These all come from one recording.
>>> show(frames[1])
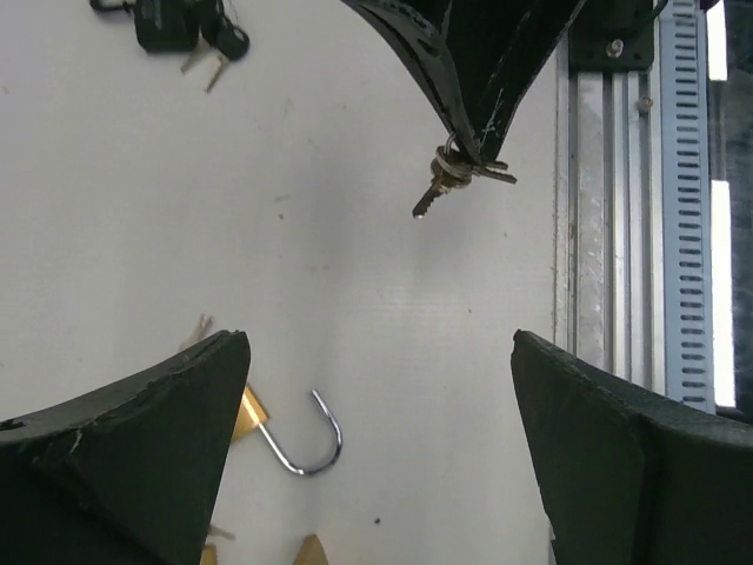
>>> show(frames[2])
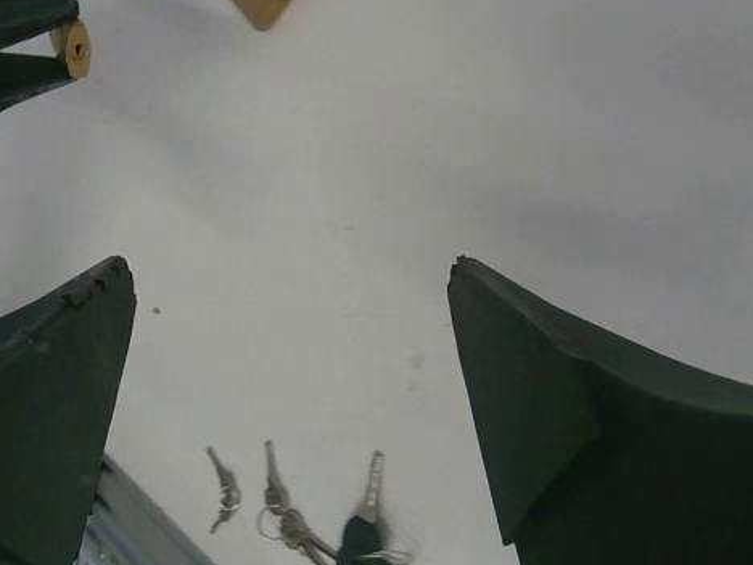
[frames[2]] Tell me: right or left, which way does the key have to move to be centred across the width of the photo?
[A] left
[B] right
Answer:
[B]
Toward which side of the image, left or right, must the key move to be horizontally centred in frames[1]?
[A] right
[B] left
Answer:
[A]
